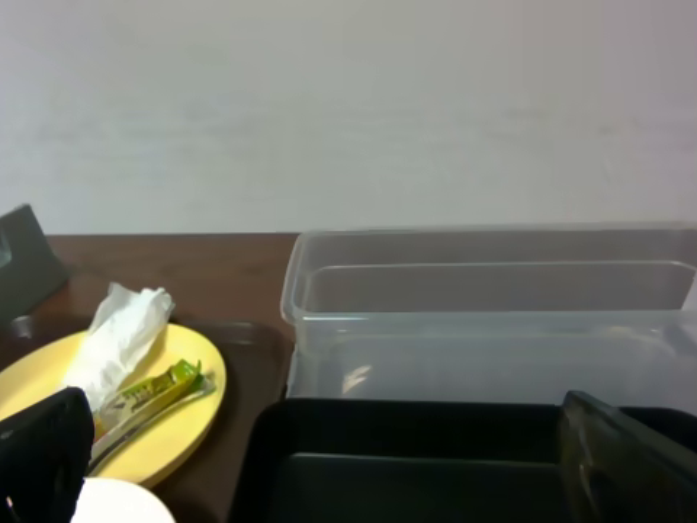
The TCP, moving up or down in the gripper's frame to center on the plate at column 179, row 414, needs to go 17.2 cm down.
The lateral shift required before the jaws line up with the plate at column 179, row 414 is 10.2 cm left.
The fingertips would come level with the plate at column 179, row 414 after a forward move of 19.0 cm.
